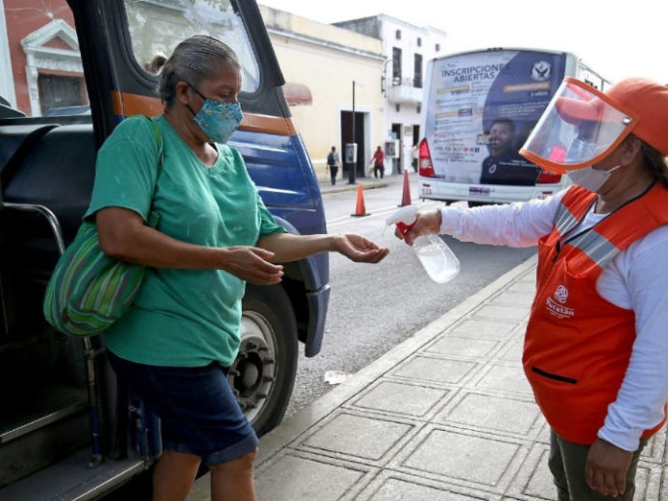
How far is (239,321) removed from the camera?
82.2 inches

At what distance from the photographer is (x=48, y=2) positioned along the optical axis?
10.7 ft

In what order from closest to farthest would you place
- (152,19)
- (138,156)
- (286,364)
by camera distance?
1. (138,156)
2. (152,19)
3. (286,364)

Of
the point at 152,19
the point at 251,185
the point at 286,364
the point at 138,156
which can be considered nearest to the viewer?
the point at 138,156

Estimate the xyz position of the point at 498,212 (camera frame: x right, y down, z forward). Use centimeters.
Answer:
(62, -14, 227)

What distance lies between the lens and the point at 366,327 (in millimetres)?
5626

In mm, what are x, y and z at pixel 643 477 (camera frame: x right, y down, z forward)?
(1415, 1038, 2787)

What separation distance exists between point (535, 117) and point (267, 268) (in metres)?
9.15

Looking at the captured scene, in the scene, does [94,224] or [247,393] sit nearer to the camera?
[94,224]

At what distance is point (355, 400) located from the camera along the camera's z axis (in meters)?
3.77

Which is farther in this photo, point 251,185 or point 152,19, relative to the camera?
point 152,19

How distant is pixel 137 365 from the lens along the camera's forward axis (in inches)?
73.8

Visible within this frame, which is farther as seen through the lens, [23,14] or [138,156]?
[23,14]

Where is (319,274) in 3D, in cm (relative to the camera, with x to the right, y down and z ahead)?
(-8, 13, 331)

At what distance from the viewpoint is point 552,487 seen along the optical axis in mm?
2745

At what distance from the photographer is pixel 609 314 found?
1.67 m

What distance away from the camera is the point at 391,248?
9.60 metres

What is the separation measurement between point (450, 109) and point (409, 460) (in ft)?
28.6

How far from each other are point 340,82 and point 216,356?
28517 mm

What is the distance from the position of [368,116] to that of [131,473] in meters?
31.3

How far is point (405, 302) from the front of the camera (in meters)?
6.51

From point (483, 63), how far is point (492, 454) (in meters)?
8.52

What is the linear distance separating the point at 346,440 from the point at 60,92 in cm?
266
